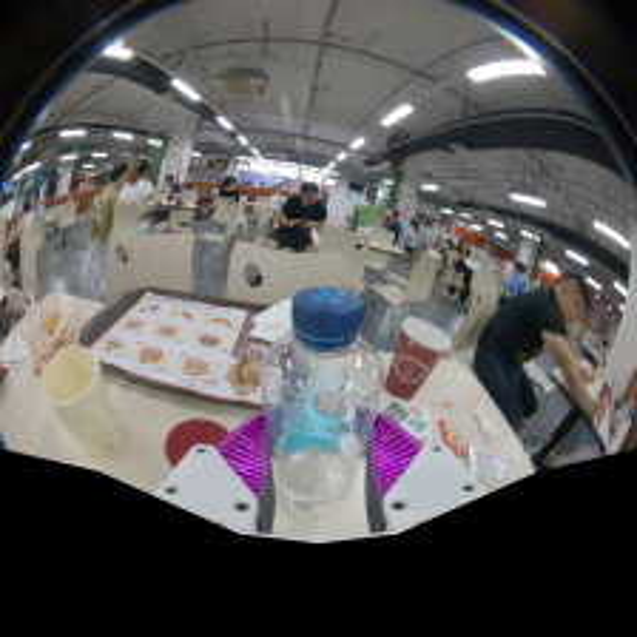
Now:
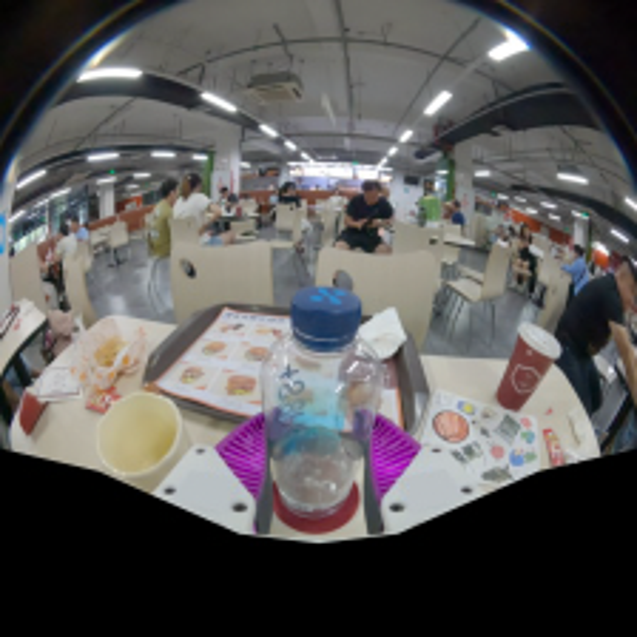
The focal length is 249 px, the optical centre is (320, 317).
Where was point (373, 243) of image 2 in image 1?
[303, 243]
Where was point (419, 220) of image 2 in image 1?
[351, 225]
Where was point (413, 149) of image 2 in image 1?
[363, 157]
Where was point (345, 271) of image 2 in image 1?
[256, 265]
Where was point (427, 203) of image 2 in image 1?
[362, 210]
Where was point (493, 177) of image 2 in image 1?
[440, 192]
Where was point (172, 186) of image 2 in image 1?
[122, 169]
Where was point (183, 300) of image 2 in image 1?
[114, 283]
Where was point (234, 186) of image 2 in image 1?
[180, 175]
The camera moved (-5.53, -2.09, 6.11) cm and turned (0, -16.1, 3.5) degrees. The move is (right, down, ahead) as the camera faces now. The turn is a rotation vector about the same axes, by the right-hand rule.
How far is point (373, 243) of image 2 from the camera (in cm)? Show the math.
In image 1: (303, 243)
Lens distortion: small
With the camera's turn undone = (303, 243) rotated by (0, 16.1, -3.5) degrees = (369, 241)
Shift in x = 369 - 373 = -4 px, too small to triangulate
Estimated depth ~ 239.7 cm
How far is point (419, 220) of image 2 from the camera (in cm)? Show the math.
In image 1: (351, 225)
Lens distortion: too large to triangulate
Estimated depth ~ 201.5 cm
